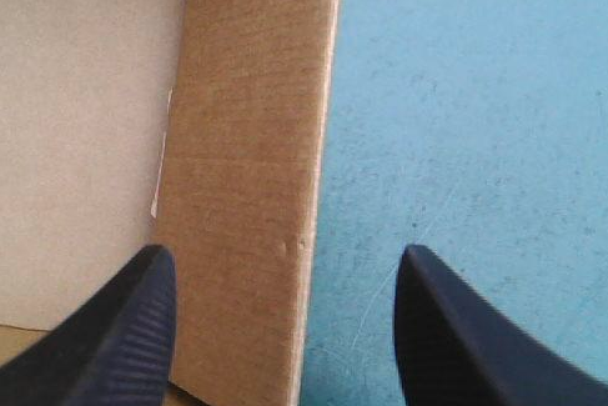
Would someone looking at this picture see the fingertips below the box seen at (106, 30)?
Yes.

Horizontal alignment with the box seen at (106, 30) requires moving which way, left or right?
Left.

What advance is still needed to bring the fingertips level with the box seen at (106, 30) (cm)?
19.8 cm.

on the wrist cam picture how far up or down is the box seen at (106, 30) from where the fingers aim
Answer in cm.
1.0 cm up.

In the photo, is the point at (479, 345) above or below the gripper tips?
Below.

